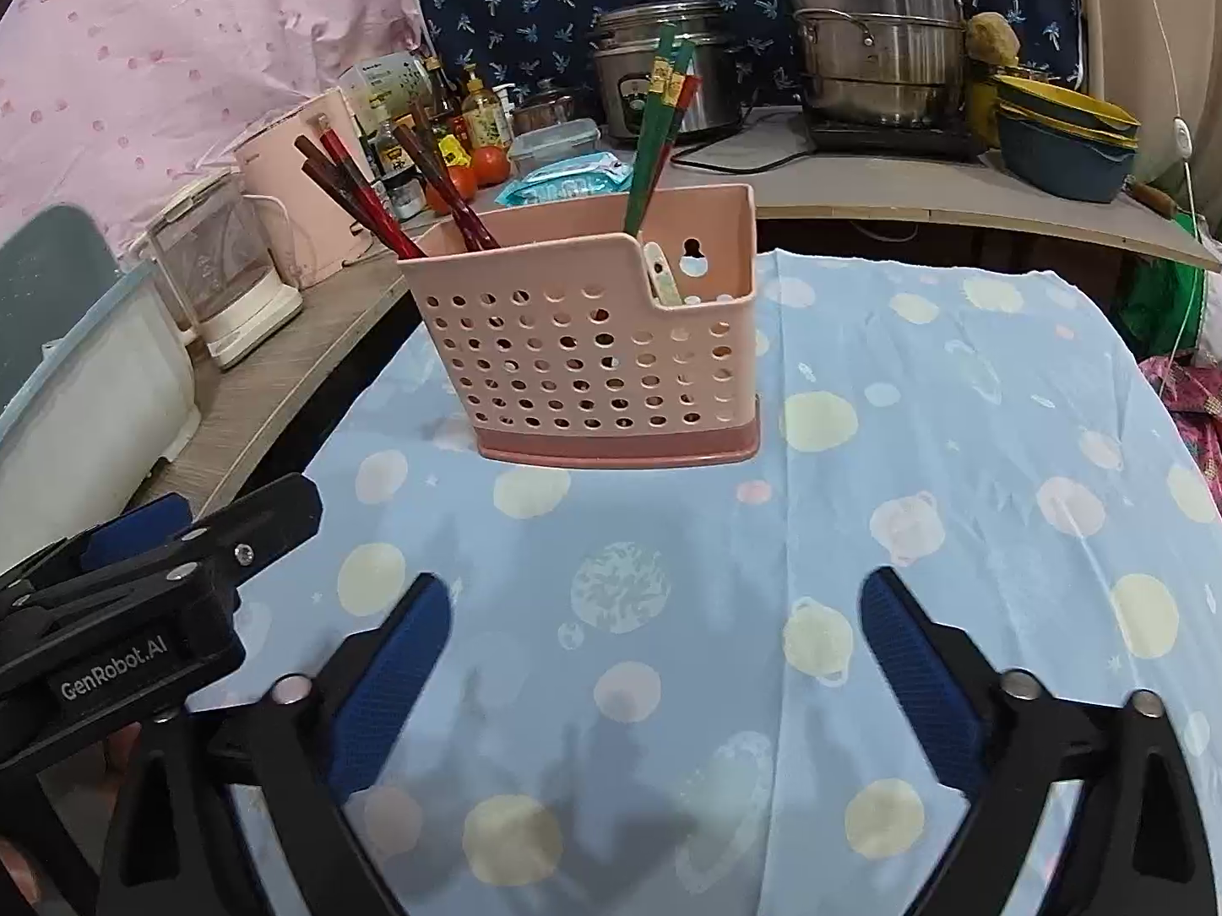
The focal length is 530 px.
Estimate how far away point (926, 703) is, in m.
0.077
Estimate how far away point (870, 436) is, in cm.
30.1
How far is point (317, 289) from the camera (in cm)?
56.9
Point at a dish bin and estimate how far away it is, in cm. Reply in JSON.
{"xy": [567, 364], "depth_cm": 27.0}
